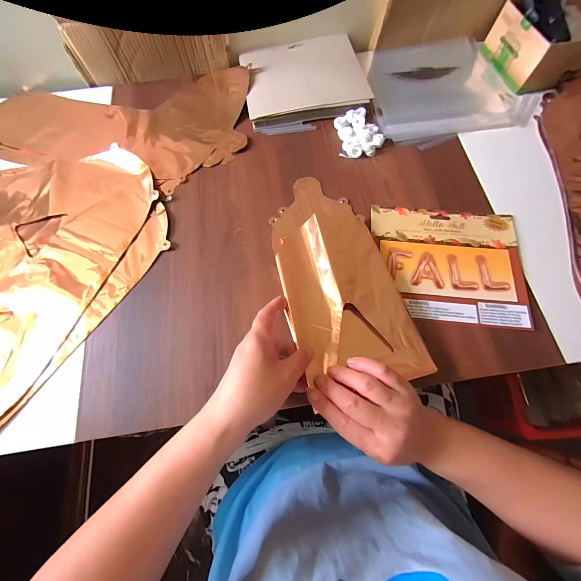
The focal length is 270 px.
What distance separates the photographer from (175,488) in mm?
205

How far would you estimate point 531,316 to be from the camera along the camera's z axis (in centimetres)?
33.6

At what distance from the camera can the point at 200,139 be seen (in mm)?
444

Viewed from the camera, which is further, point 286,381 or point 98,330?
point 98,330

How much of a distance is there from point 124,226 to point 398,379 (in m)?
0.40

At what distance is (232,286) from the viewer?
356mm

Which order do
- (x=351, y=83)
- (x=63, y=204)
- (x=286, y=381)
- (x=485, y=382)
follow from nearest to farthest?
(x=286, y=381) → (x=63, y=204) → (x=351, y=83) → (x=485, y=382)

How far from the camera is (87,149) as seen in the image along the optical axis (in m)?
0.44

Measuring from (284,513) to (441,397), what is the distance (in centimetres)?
36.3

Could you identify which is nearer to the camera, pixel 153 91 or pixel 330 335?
pixel 330 335

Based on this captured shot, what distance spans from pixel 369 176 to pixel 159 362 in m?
0.39

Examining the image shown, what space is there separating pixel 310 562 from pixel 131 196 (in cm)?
47.7

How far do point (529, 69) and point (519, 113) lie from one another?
0.191 ft

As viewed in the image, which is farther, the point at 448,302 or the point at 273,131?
the point at 273,131

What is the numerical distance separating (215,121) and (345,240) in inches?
11.98

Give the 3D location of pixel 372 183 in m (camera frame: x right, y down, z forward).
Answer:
(0.122, -0.160, 0.409)

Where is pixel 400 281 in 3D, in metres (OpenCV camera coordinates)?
(0.143, -0.011, 0.357)

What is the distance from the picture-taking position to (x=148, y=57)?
1.535ft

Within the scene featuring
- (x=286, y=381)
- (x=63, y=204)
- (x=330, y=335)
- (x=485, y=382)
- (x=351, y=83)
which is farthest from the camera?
(x=485, y=382)

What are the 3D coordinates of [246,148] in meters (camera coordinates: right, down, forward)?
(-0.071, -0.226, 0.437)

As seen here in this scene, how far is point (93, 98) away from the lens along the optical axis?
0.49m

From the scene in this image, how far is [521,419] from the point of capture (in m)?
0.56

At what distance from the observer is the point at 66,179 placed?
418 millimetres
